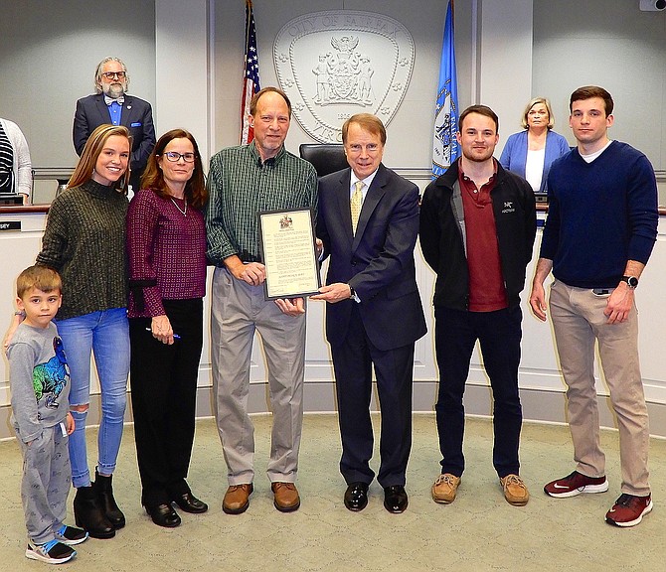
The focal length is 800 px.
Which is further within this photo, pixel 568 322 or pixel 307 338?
pixel 307 338

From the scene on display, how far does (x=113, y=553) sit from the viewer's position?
9.43 feet

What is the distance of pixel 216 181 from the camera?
3145mm

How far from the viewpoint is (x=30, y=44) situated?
745 centimetres

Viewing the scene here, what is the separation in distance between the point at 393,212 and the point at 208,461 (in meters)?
1.60

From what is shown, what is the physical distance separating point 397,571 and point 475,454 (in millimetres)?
1358

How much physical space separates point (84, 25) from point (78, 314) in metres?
5.44

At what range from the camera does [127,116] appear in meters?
5.23

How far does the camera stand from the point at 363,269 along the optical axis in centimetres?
319

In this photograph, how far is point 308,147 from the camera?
5410 mm

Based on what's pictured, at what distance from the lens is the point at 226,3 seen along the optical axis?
718 centimetres

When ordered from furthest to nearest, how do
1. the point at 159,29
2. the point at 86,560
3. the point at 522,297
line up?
the point at 159,29 > the point at 522,297 > the point at 86,560

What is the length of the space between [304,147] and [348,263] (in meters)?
2.41

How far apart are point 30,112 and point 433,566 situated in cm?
625

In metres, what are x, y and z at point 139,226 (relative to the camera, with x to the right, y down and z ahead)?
(-0.70, -0.22, 2.92)

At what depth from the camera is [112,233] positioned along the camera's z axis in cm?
291

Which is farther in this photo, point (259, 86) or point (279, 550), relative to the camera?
point (259, 86)

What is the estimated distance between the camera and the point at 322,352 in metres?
4.71

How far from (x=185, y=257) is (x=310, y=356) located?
180 centimetres

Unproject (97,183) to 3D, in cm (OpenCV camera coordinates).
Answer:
(-86, -38, 294)

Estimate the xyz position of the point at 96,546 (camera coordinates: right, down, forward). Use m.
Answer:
(-0.86, 0.95, 2.93)

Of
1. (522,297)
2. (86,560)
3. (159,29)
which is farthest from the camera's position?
(159,29)

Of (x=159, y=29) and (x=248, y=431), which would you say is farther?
(x=159, y=29)
